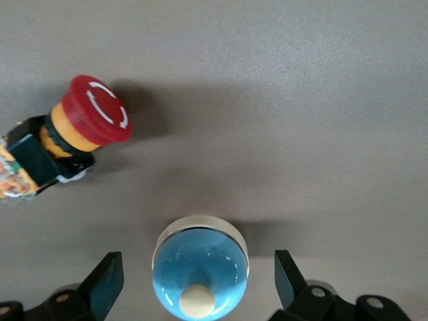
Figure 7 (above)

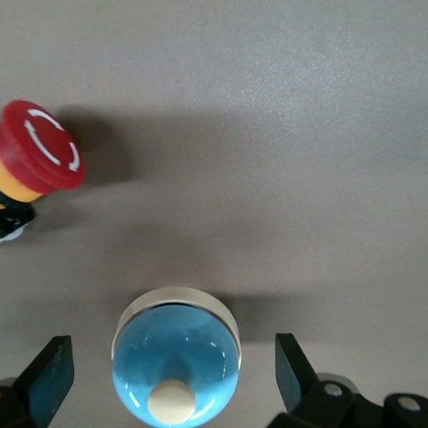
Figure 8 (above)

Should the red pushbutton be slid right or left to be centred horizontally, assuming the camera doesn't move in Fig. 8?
right
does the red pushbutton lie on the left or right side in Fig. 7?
left
